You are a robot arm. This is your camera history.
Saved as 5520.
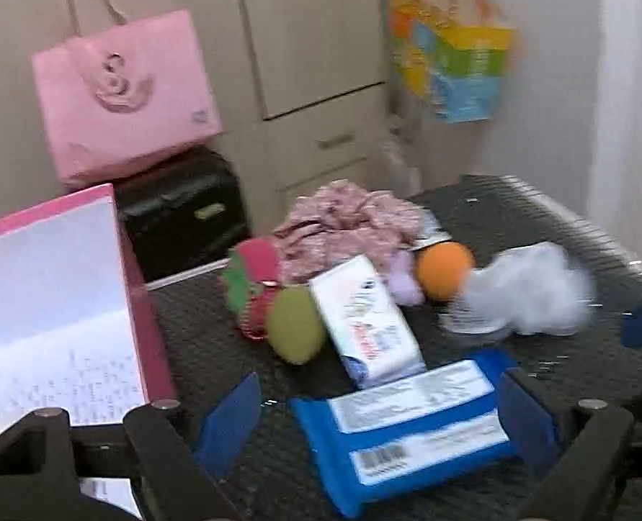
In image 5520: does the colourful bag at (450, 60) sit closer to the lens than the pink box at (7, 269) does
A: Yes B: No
B
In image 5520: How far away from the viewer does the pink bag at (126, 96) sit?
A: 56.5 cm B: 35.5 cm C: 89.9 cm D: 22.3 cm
C
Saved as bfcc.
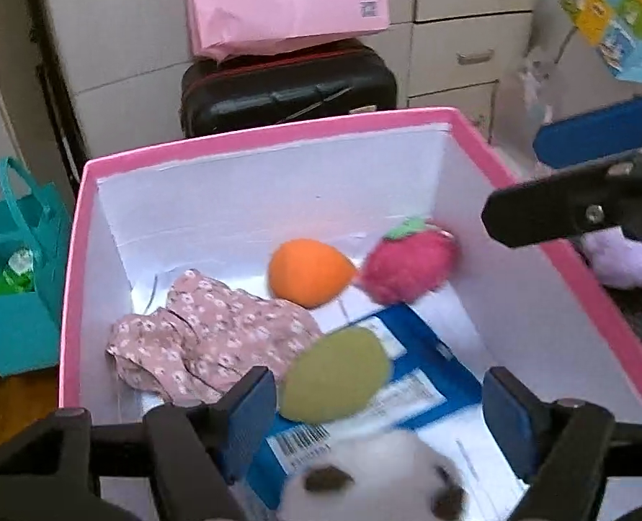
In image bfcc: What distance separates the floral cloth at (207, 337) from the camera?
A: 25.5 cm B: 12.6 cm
A
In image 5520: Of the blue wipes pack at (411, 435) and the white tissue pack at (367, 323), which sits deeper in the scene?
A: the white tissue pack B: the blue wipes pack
A
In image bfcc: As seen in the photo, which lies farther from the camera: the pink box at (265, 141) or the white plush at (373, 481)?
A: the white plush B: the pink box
B
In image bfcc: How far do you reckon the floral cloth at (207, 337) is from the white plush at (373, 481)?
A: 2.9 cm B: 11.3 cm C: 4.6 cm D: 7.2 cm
B
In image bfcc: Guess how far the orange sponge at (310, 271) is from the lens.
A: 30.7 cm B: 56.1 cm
A
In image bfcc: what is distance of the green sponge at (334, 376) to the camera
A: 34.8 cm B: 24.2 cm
B
